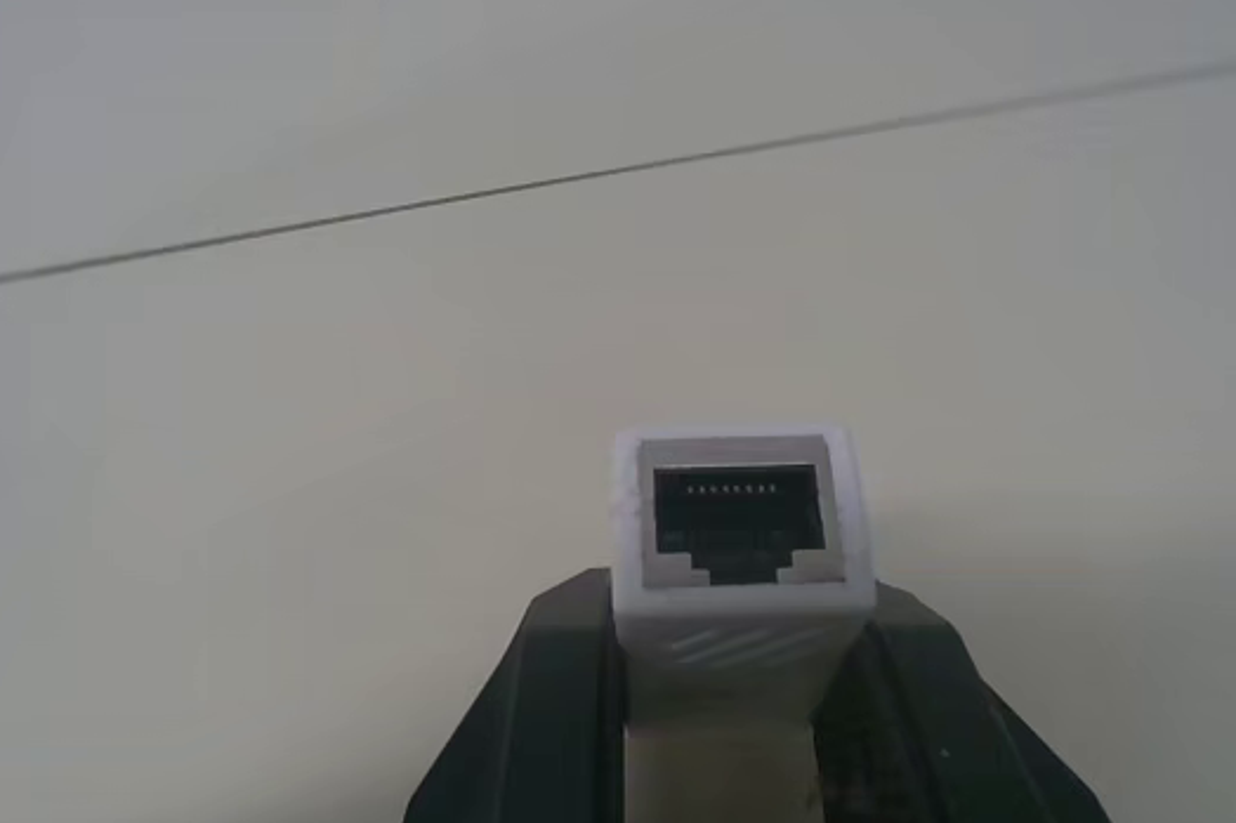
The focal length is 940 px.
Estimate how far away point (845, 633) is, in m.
0.078
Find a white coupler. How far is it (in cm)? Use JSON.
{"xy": [734, 515], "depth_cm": 7.7}
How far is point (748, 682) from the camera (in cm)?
8.5
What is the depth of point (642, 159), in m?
0.167
